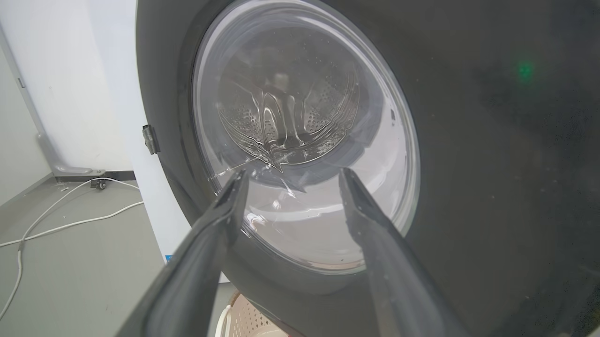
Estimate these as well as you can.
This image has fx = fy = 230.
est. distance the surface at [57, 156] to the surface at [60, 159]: 1.8 centimeters
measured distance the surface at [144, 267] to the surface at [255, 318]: 40.7 centimeters
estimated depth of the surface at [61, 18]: 73.9 centimeters
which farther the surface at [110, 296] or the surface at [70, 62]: the surface at [70, 62]
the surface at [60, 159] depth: 98.2 centimeters
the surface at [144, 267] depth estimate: 67.0 centimeters
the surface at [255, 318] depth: 48.7 centimeters
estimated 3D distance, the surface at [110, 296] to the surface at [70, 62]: 83.2 centimeters
